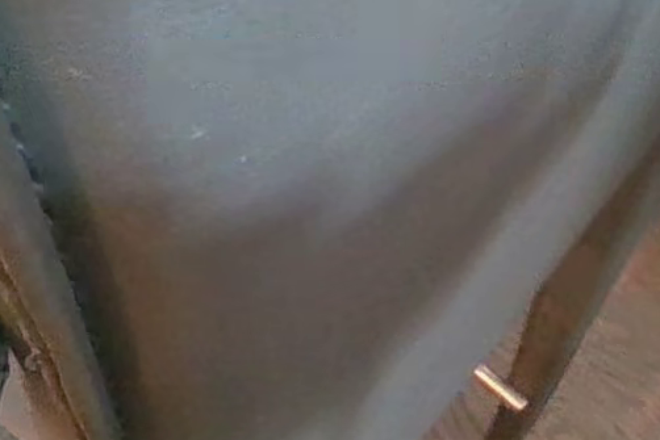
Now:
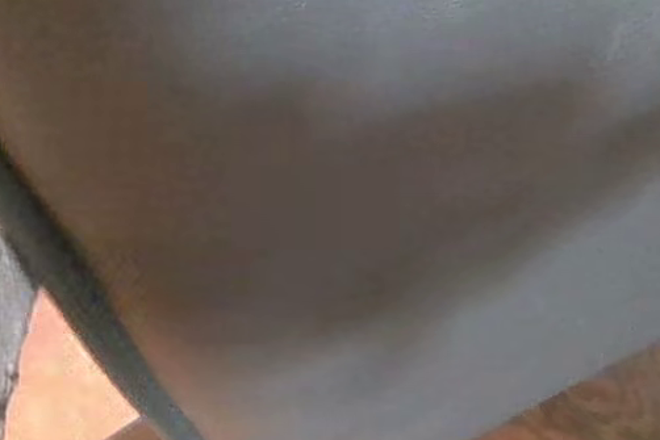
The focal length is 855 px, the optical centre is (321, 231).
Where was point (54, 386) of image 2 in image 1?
out of view
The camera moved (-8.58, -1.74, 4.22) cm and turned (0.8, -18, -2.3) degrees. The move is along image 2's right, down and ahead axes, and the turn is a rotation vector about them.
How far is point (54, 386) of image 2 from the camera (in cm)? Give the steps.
Same point in image 1: out of view, so can't triangulate
Depth: about 83.5 cm
